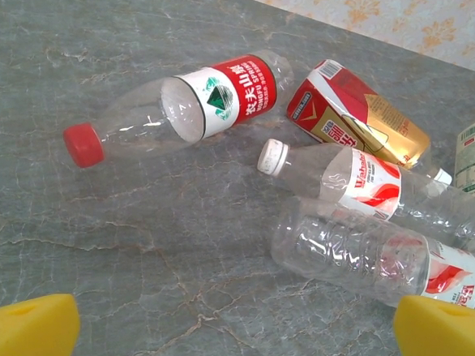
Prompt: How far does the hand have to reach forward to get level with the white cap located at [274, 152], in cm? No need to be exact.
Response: 20cm ahead.

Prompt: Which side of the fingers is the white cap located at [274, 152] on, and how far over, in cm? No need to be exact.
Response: From here, 3cm right.

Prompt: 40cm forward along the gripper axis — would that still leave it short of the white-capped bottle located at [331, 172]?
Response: No

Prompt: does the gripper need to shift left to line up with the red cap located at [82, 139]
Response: Yes

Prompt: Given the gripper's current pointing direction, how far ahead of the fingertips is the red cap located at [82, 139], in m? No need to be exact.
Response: Around 0.15m forward.

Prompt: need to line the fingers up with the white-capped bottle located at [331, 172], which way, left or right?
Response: Pretty sure it's right.

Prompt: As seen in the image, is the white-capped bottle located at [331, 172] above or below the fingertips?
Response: In the image, the white-capped bottle located at [331, 172] is above the fingertips.

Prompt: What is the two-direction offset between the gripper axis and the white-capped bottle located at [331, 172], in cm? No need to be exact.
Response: Go 8cm right and 3cm down.

